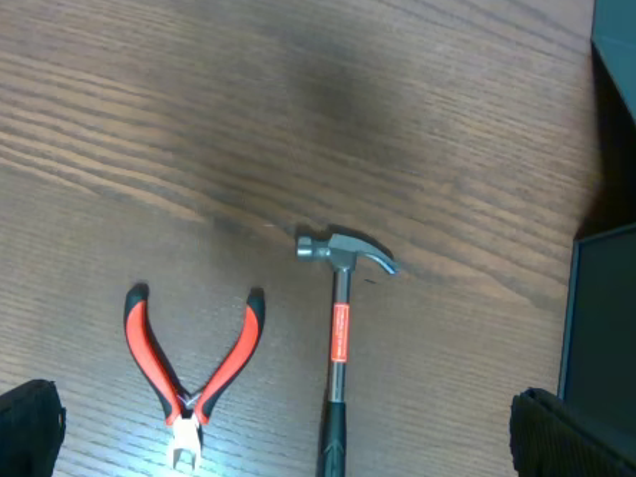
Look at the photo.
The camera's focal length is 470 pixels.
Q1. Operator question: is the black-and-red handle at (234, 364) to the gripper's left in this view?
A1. Yes.

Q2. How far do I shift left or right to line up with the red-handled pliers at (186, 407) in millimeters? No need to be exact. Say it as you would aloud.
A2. Left: sixty-one millimetres.

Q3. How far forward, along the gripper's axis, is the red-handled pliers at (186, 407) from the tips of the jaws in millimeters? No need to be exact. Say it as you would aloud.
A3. One hundred thirty-five millimetres.

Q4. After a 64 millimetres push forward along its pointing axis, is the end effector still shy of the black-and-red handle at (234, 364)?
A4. Yes.

